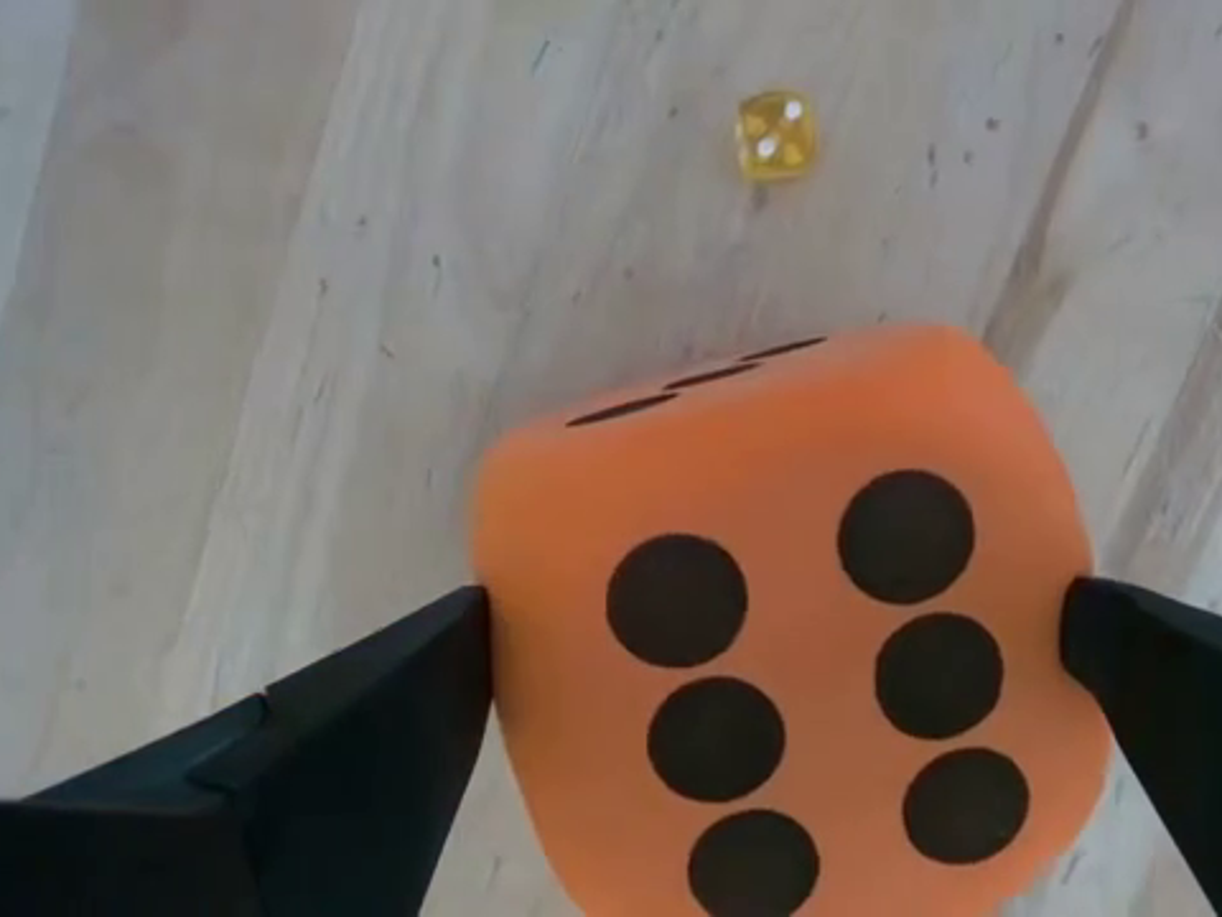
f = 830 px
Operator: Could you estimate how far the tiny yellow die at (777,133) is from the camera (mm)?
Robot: roughly 145 millimetres
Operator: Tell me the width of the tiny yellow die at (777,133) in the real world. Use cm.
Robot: roughly 1.4 centimetres
